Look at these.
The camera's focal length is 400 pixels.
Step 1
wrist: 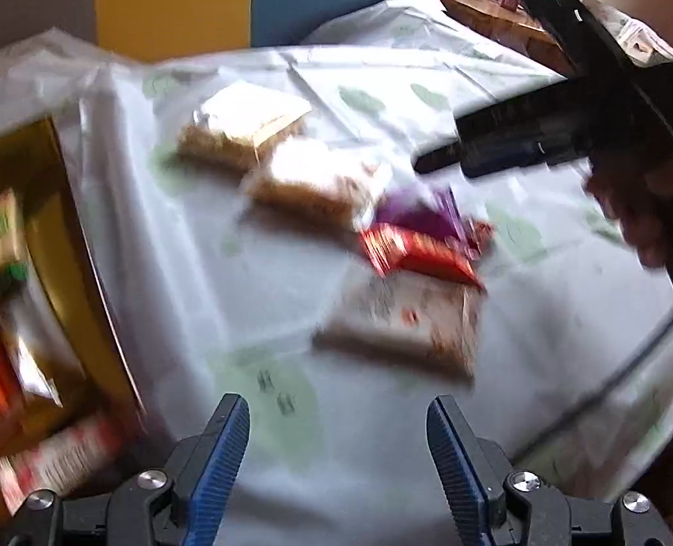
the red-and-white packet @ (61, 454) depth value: 13 cm
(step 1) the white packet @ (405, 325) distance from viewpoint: 21 cm
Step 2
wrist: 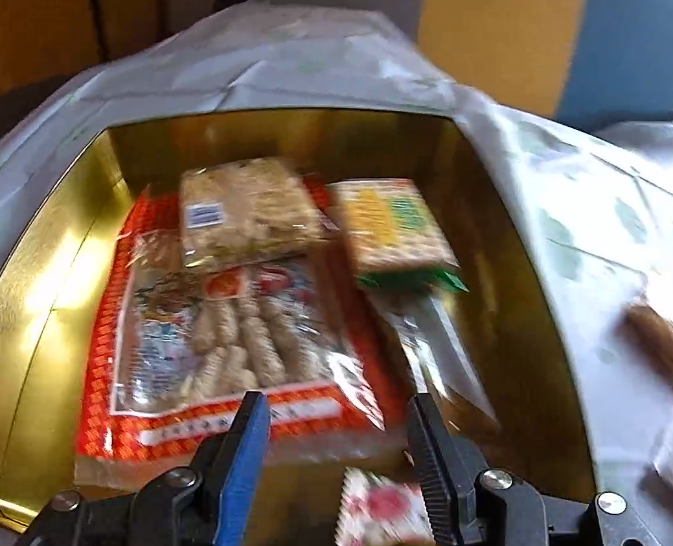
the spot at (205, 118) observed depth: 27 cm
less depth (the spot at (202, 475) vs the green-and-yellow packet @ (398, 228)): the spot at (202, 475)
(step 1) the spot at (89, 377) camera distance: 15 cm
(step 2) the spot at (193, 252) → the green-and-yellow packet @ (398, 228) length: 11 cm
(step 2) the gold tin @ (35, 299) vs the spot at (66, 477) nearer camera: the spot at (66, 477)
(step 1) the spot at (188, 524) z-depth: 6 cm
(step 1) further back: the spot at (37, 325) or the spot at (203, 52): the spot at (203, 52)
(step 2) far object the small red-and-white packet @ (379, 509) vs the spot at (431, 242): the spot at (431, 242)
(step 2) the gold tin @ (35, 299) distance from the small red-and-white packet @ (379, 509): 22 cm
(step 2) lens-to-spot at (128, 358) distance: 17 cm
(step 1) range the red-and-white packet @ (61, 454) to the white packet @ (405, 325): 18 cm
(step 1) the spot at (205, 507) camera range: 7 cm
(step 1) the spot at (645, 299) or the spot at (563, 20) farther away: the spot at (645, 299)
